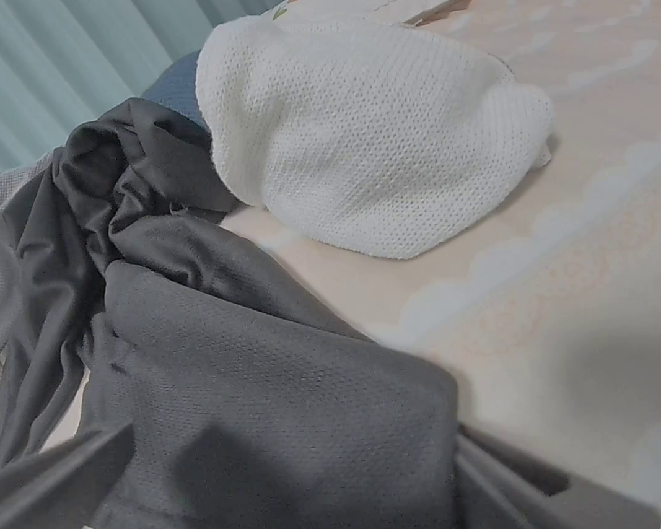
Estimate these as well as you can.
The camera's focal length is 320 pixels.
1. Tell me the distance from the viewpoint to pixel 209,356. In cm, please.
Around 10.4 centimeters.
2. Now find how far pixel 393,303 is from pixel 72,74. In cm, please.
My estimate is 150.6 centimeters.
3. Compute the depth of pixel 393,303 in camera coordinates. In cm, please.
It's roughly 11.7 centimeters from the lens.
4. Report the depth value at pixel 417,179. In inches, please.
Roughly 4.7 inches from the viewpoint.
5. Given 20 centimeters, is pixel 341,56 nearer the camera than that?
yes
